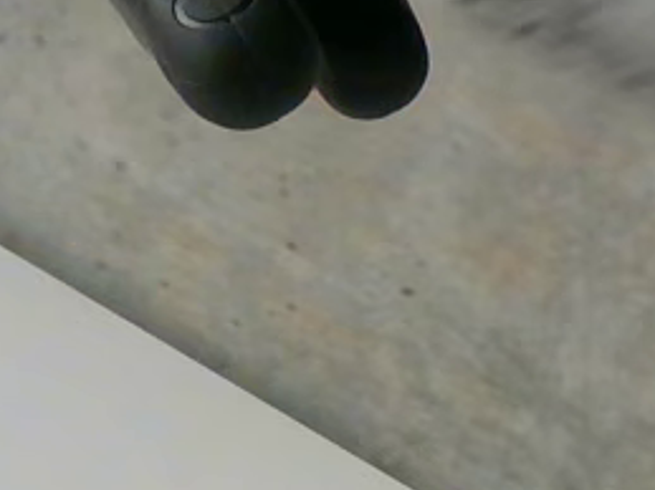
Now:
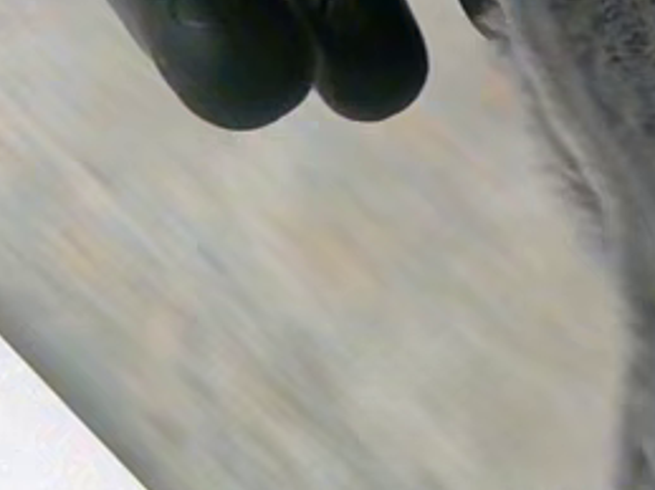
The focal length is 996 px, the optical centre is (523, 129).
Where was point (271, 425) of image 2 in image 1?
[496, 413]
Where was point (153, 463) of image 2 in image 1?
[408, 467]
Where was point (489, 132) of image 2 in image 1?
[609, 125]
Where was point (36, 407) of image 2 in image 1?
[303, 447]
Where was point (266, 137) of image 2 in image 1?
[423, 179]
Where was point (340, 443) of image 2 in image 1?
[557, 413]
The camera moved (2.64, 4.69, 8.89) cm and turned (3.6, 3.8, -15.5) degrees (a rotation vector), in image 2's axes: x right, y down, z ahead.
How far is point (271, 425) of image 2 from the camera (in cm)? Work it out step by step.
Same point in image 1: (496, 413)
Lens distortion: small
Without the rotation = (496, 413) rotated by (-3.6, -3.8, 15.5) degrees = (344, 456)
Shift in x = 344 - 271 = 73 px
Pixels from centre = 344 - 523 = -179 px
Depth = (focal length · move right - pixels from centre · move ahead) / shift = (996 · 2.64 - (-179) · 8.89) / 73 = (2629.44 - (-1591.31)) / 73 = 4220.75 / 73 = 57.8 cm
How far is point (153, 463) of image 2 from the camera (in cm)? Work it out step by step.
Same point in image 1: (408, 467)
Lens distortion: small
Without the rotation = (408, 467) rotated by (-3.6, -3.8, 15.5) degrees = (239, 488)
Shift in x = 239 - 153 = 86 px
Pixels from centre = 239 - 523 = -284 px
Depth = (focal length · move right - pixels from centre · move ahead) / shift = (996 · 2.64 - (-284) · 8.89) / 86 = (2629.44 - (-2524.76)) / 86 = 5154.2 / 86 = 59.9 cm
